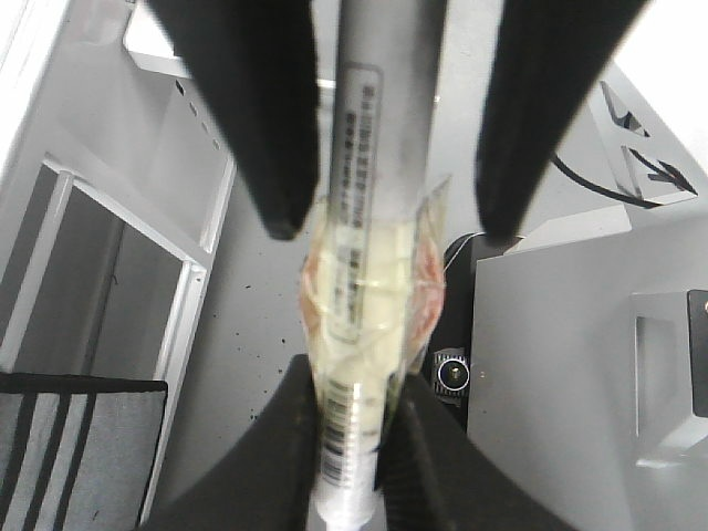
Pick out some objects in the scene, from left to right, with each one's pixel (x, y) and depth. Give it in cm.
1. white metal frame: [147, 149]; 48.4 cm
2. white metal frame: [663, 144]; 40.4 cm

